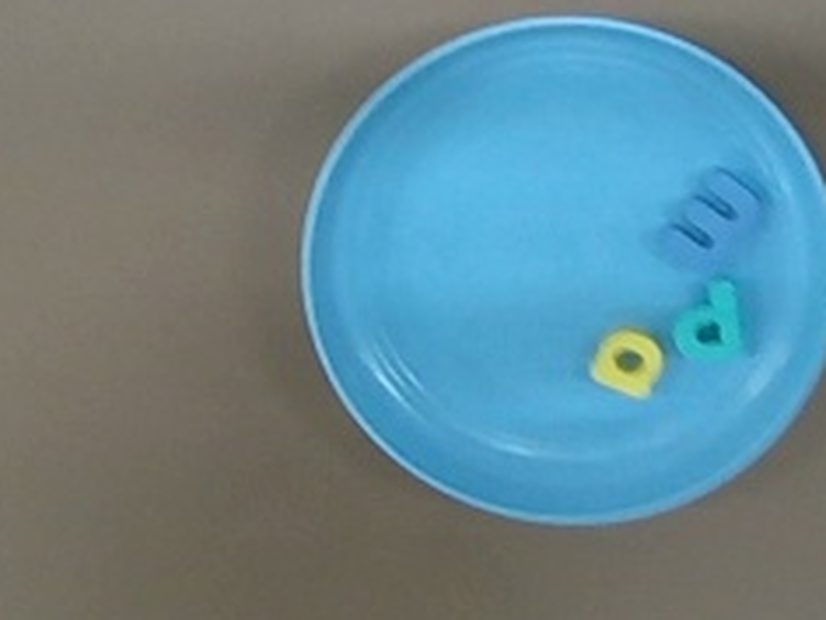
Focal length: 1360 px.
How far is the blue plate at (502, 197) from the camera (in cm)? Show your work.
Actual size ≈ 19.4 cm
Edges: (547, 521), (596, 23)
Size in the image = √((596 - 547)² + (521 - 23)²) = 500 px
Distance from the camera = focal length × actual size / size in the image = 1360 × 19.4 / 500 = 52.8 cm
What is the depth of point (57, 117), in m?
0.53
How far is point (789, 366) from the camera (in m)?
0.51
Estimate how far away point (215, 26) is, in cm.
51.1
